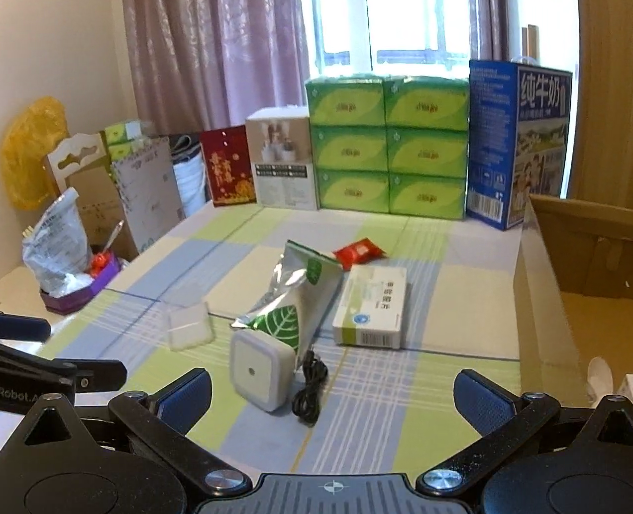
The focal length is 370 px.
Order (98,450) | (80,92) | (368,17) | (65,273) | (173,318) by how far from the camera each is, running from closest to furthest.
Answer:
(98,450) → (173,318) → (65,273) → (368,17) → (80,92)

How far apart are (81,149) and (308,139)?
50.07 inches

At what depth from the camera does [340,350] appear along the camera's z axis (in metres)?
0.389

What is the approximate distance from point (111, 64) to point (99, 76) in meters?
0.119

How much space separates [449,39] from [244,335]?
161.4 cm

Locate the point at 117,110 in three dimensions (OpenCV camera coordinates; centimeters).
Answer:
(-118.0, -88.5, 186.7)

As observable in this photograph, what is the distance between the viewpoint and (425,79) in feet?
1.682

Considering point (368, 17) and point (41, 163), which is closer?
point (41, 163)

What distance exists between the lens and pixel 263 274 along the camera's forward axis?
53.4cm

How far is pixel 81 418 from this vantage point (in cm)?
6.9

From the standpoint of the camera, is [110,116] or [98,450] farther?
[110,116]

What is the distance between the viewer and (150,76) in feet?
5.658

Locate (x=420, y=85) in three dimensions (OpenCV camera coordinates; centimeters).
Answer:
(15.7, -26.8, 51.8)

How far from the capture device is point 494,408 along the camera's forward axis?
9.0 cm

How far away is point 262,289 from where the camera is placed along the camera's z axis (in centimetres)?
49.9

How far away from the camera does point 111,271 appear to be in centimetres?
107.8

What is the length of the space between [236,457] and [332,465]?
0.082 m

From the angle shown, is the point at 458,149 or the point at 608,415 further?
the point at 458,149

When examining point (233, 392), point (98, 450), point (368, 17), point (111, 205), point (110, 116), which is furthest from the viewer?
point (110, 116)

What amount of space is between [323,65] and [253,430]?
168.6cm

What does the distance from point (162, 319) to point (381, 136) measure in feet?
1.438

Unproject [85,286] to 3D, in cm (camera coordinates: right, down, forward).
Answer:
(-71.3, 7.9, 98.7)

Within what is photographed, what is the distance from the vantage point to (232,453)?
0.929ft
